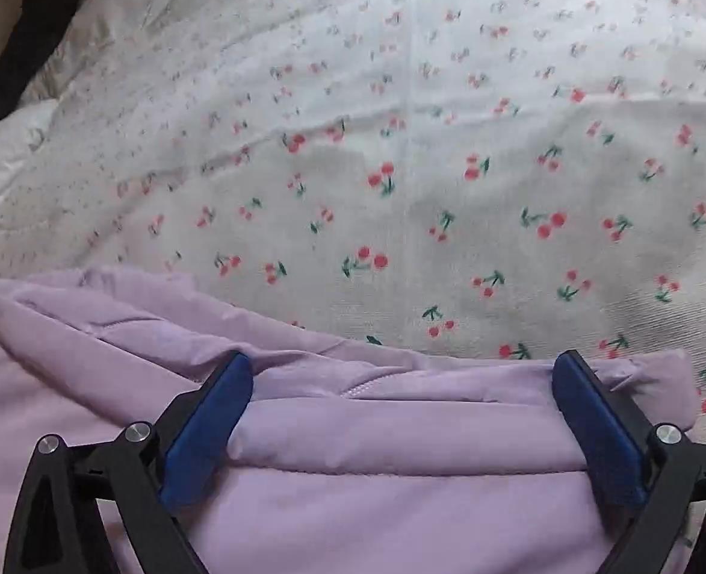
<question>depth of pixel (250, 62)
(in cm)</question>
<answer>about 27.9 centimetres</answer>
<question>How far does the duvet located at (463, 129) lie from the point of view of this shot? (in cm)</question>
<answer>about 17.8 centimetres</answer>
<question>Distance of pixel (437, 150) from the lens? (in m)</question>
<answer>about 0.180 metres</answer>
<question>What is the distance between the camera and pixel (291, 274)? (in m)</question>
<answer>about 0.186 metres</answer>
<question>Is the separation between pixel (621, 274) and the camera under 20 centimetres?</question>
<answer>yes</answer>
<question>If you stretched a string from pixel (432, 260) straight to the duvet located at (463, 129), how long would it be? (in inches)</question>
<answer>about 3.0 inches</answer>
